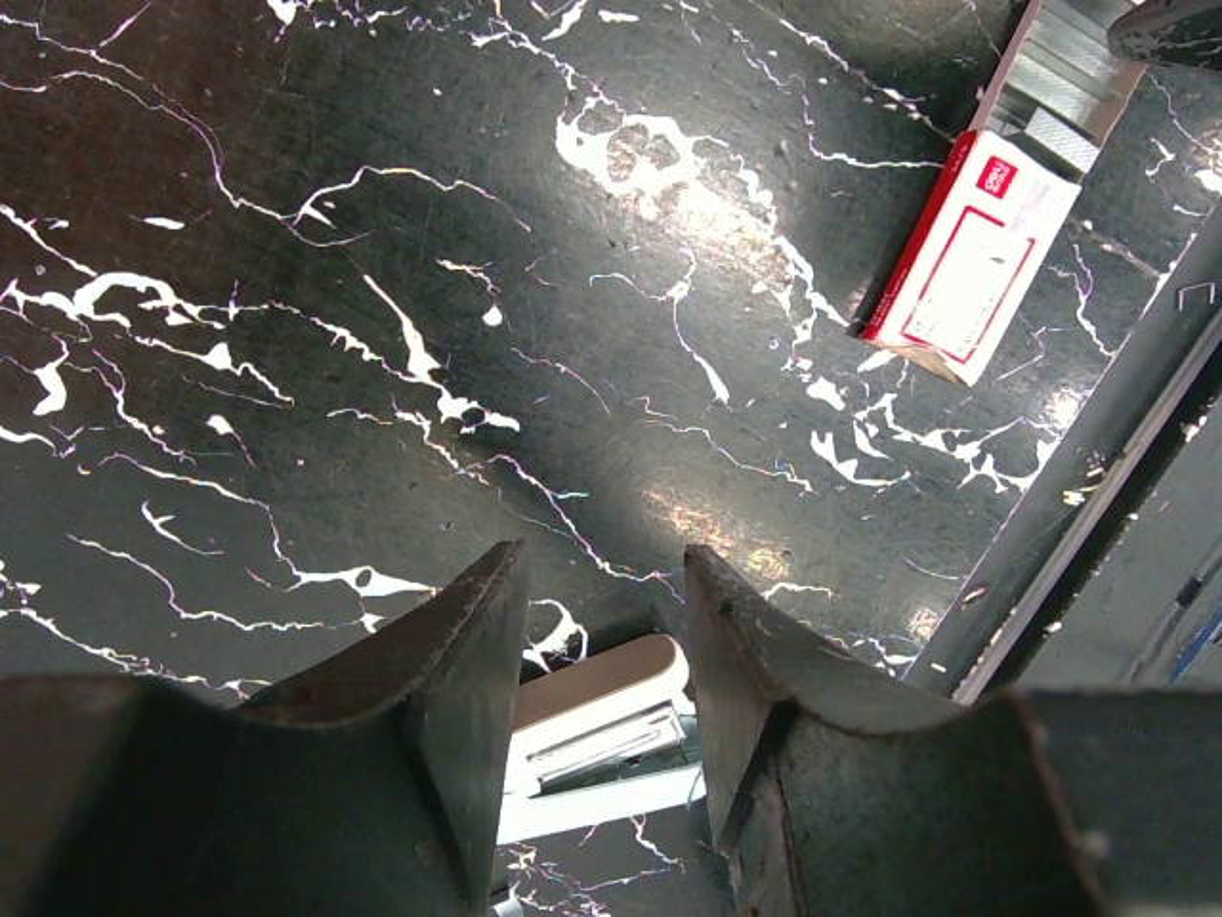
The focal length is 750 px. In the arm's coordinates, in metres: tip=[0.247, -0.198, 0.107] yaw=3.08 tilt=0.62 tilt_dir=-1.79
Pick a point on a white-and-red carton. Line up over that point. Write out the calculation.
White-and-red carton: at (990, 220)
Going straight down, the gripper lands at: (574, 447)
Gap right in the picture ≈ 0.126 m
Gap up in the picture ≈ 0.074 m
Picture right, in the arm's axes = (cos(yaw), sin(yaw)) = (cos(3.08), sin(3.08)) = (-0.998, 0.062)
Picture up, in the arm's axes = (-sin(yaw), cos(yaw)) = (-0.062, -0.998)
Move = gap right × picture right + gap up × picture up = 0.126 × (-0.998, 0.062) + 0.074 × (-0.062, -0.998) = (-0.130, -0.066) m
New position = tip + move = (0.247, -0.198) + (-0.130, -0.066) = (0.117, -0.264) m
Distance to move = √((-0.130)² + (-0.066)²) = 0.146 m
Lined up already (within 0.02 m)? 0.146 ≥ 0.02, so no
